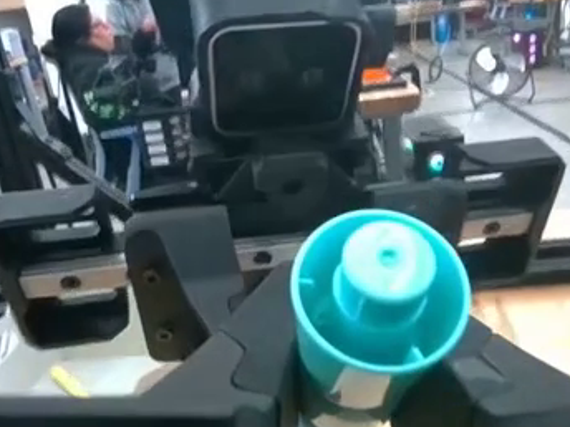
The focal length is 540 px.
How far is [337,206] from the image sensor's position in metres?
0.180

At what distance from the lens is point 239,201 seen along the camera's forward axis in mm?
174

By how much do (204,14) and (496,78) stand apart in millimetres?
5124

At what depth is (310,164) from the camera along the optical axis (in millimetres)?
175

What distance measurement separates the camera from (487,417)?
2.30 inches

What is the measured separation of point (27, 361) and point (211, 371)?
56.4 centimetres

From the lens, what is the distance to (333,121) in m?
0.181

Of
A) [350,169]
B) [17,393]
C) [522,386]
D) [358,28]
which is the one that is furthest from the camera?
[17,393]

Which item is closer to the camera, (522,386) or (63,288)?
(522,386)

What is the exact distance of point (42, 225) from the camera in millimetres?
164

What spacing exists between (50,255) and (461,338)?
0.467 feet

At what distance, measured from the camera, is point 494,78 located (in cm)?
477.3

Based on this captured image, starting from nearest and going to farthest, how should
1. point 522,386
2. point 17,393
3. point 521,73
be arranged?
point 522,386, point 17,393, point 521,73

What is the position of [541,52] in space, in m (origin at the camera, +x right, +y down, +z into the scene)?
(2.277, -1.438, 4.777)

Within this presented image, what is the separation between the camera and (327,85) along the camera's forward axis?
0.169 meters

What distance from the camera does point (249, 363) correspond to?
0.222 feet

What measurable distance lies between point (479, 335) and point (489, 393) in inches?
0.59

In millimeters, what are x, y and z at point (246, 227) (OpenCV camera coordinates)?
(-13, 4, 174)

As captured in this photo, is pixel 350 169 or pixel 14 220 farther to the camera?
pixel 350 169

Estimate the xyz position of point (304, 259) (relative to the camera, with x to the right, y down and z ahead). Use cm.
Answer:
(0.3, 0.6, 7.2)

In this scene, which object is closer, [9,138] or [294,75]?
[294,75]

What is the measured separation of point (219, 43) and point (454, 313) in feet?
0.361
